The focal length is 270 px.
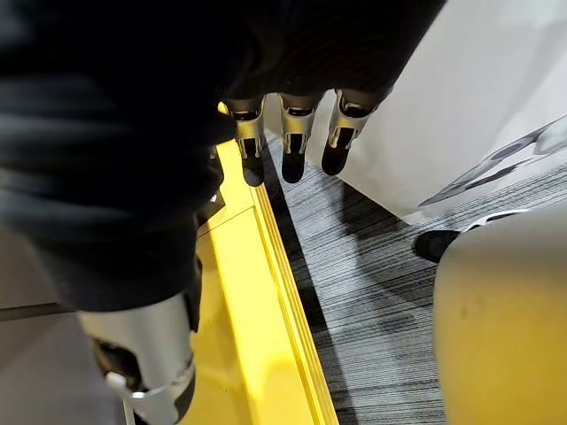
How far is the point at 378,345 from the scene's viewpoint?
0.545 metres

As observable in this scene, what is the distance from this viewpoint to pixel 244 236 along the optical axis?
0.401 m

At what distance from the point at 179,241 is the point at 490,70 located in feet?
0.689

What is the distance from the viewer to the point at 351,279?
23.03 inches

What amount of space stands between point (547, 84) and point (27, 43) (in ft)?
0.860

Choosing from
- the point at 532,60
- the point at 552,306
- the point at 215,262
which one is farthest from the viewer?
the point at 215,262

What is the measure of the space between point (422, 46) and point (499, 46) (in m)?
0.045

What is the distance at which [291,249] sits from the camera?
67.8cm

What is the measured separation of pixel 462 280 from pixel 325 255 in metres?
0.496

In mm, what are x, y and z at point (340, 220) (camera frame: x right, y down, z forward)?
(147, -5, 607)

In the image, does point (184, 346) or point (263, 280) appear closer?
point (184, 346)

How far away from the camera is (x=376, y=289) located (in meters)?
0.555

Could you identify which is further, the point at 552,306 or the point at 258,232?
the point at 258,232

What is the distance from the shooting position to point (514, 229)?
11.8cm

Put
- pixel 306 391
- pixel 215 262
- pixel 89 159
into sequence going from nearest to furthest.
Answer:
pixel 89 159
pixel 306 391
pixel 215 262

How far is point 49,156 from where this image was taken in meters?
0.036

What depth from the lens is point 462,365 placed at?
0.124 metres

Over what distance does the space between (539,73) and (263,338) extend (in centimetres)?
37.7

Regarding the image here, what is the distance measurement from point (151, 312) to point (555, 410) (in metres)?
0.127

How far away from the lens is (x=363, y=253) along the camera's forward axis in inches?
22.60

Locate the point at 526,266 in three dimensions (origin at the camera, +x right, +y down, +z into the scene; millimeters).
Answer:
(99, 18, 104)

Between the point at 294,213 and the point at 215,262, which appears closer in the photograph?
the point at 215,262

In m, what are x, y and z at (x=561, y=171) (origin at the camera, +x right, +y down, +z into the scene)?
(0.455, -0.081, 0.419)
